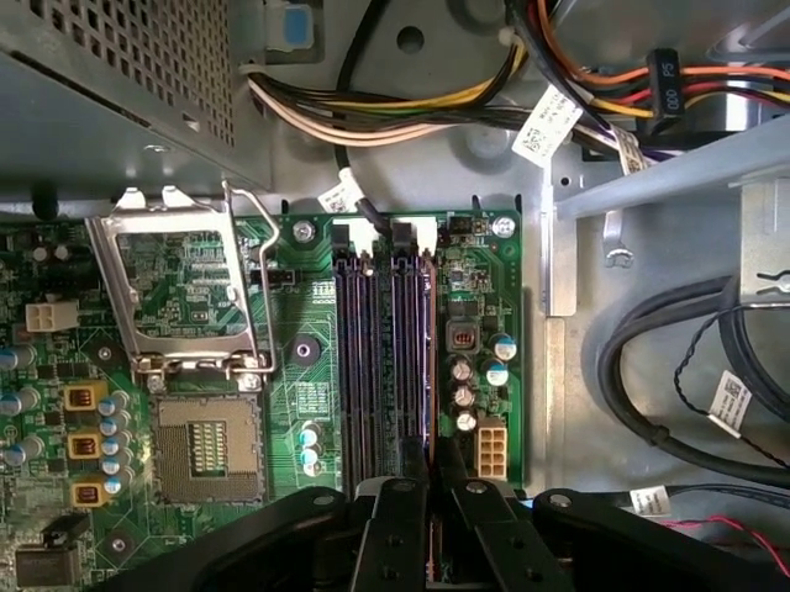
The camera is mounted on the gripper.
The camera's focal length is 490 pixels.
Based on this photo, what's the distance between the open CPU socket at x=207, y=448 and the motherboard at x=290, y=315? 6.0 centimetres.
